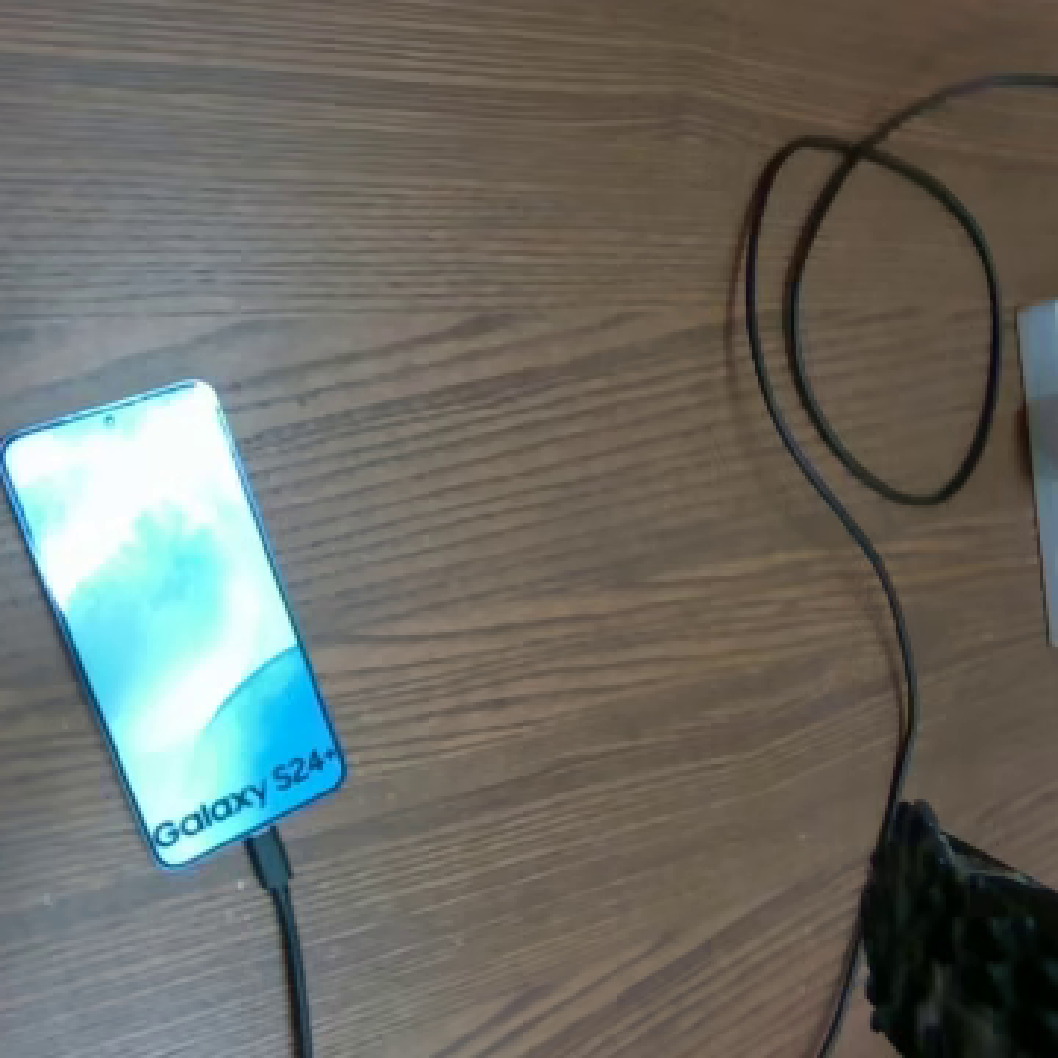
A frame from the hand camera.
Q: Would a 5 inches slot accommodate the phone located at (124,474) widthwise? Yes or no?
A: yes
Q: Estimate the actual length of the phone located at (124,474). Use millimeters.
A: 155 millimeters, roughly.
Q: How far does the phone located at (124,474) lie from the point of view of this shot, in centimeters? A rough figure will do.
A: Roughly 32 centimeters from the viewpoint.
